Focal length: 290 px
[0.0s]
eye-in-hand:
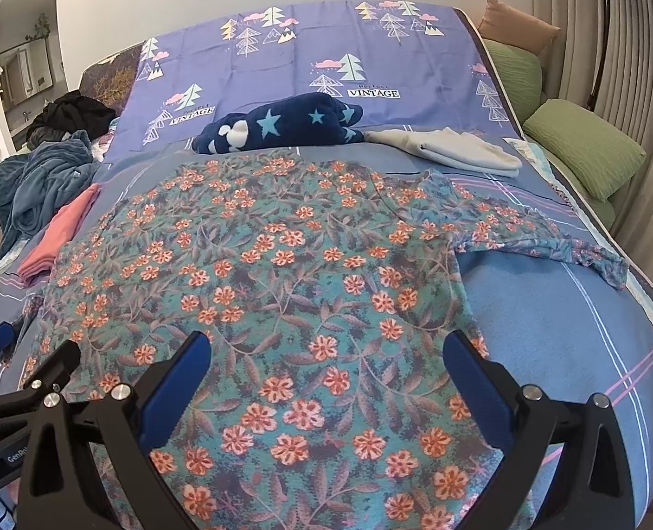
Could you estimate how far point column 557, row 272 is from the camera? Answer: Approx. 23.8cm
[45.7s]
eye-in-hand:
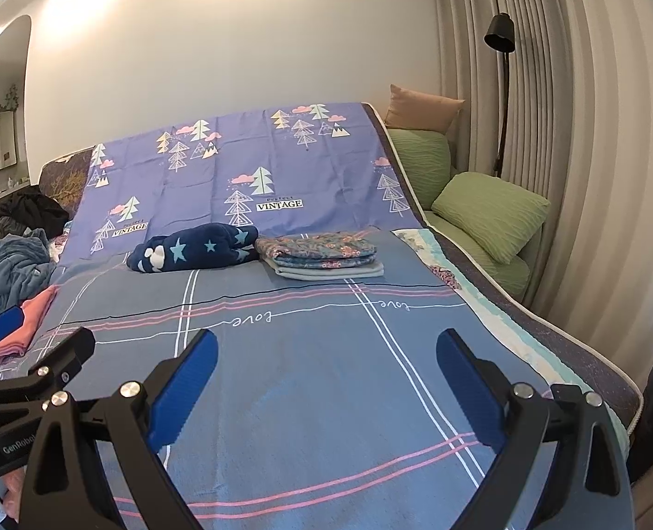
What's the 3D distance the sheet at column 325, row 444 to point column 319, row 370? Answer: Approx. 10.7cm
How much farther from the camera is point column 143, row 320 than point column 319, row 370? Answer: Approx. 6.5cm
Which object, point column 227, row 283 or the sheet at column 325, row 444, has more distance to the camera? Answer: Point column 227, row 283
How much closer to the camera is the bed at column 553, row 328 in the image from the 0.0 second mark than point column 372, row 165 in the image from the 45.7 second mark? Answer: 99.3cm
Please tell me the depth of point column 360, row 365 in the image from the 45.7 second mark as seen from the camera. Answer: Approx. 35.4cm
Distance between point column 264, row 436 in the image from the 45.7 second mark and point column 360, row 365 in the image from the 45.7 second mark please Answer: Approx. 15.6cm
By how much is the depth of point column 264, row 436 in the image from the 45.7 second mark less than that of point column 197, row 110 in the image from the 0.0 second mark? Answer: 51.2cm
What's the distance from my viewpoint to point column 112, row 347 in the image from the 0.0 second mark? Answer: Approx. 17.8cm
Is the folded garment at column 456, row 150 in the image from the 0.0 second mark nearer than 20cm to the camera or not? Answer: No
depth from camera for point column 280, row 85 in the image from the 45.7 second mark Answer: Approx. 125.5cm
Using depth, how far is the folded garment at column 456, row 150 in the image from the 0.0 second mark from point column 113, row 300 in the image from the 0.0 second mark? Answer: Approx. 48.8cm
